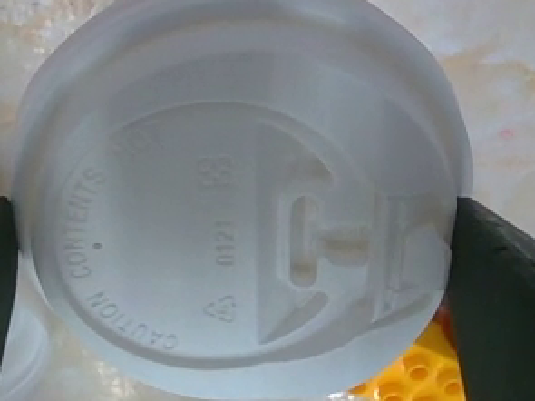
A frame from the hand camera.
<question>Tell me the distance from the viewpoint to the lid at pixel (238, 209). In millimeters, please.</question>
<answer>134 mm.</answer>
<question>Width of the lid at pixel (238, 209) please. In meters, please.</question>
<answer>0.083 m.</answer>
